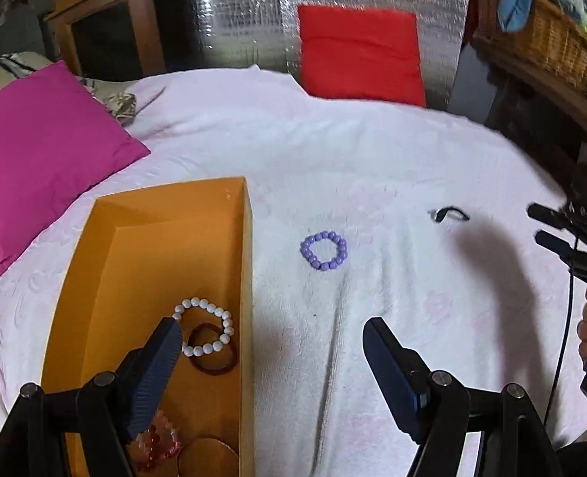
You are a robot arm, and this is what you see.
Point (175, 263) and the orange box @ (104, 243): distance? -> 4.3 inches or so.
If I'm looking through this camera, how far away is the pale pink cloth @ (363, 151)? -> It's 18.9 inches away.
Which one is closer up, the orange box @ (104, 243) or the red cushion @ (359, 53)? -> The orange box.
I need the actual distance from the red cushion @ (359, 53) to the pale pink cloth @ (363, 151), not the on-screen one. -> approx 19.4 inches
